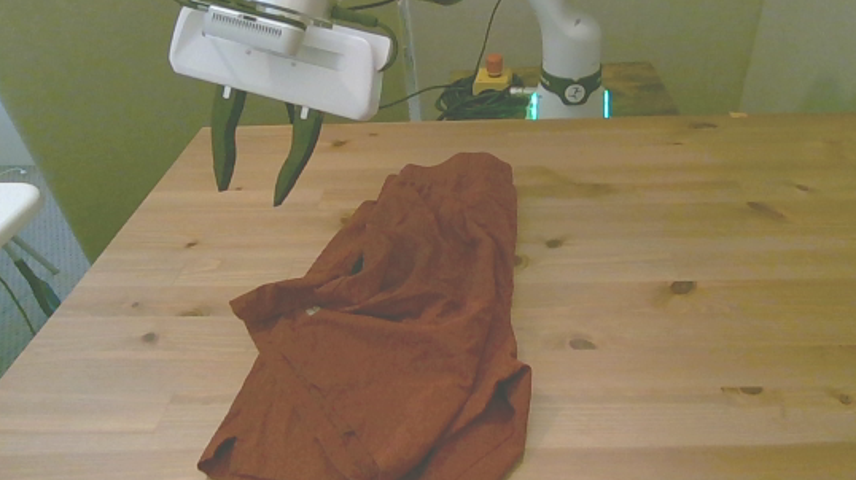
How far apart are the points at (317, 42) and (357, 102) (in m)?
0.066
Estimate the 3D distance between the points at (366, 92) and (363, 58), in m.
0.031
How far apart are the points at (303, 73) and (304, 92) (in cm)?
1.7
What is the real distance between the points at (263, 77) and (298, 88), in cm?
3.5
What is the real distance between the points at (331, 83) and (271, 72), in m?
0.059
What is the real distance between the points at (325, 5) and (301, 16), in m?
0.024
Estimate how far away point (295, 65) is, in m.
0.568
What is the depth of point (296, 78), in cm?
56.8
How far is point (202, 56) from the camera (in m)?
0.578
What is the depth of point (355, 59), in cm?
55.9
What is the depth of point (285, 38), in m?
0.569
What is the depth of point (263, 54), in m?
0.571
